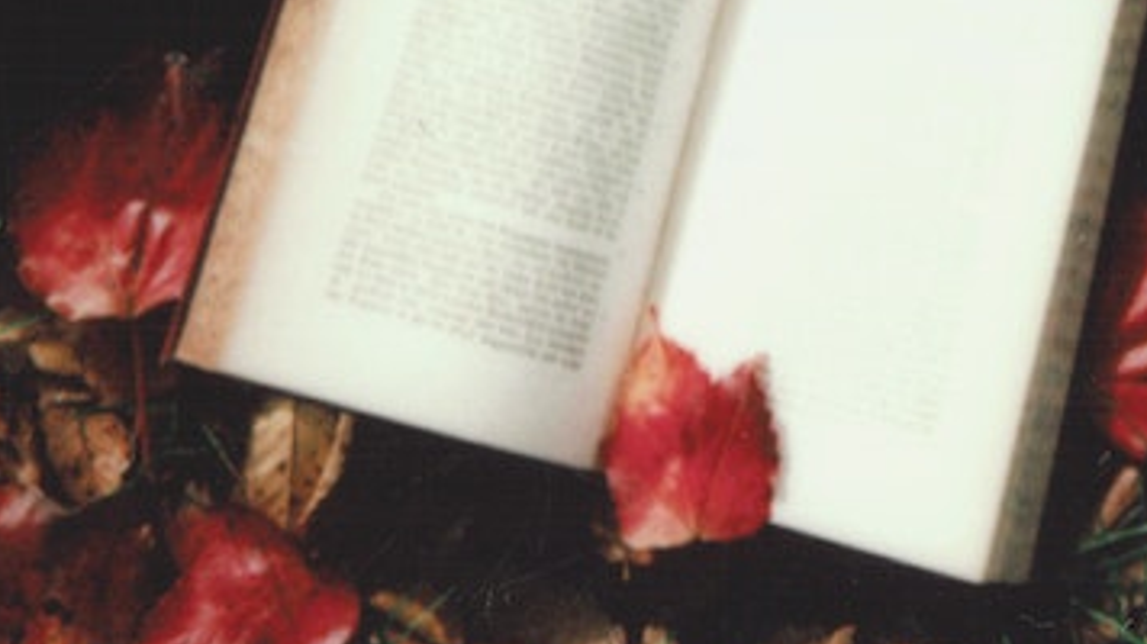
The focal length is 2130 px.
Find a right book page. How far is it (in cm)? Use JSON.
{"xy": [903, 220], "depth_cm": 62.6}
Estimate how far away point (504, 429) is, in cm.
62.3
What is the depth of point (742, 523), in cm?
62.4
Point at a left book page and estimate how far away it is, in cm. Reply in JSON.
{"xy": [472, 114], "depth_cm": 62.0}
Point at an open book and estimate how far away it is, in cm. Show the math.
Pixel: (671, 162)
Endpoints: (269, 53), (1087, 281)
Apparent size = √((1087 − 269)² + (281 − 53)²) = 849 px
Physical size ≈ 25.0 cm
Distance = focal length × physical size / apparent size = 2130 × 25.0 / 849 = 62.7 cm
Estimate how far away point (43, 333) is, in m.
0.645
